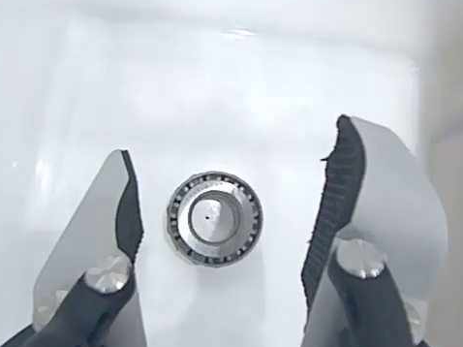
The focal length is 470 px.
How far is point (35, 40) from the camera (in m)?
0.20
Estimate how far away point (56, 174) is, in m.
0.19
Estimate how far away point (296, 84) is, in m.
0.21
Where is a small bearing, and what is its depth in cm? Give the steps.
Position in the image: (212, 217)
Endpoints: (214, 172), (214, 267)
Size in pixels = 267 - 172 = 95 px
Real size ≈ 3.7 cm
Depth = focal length · real size / size in pixels = 470 · 3.7 / 95 = 18.3 cm
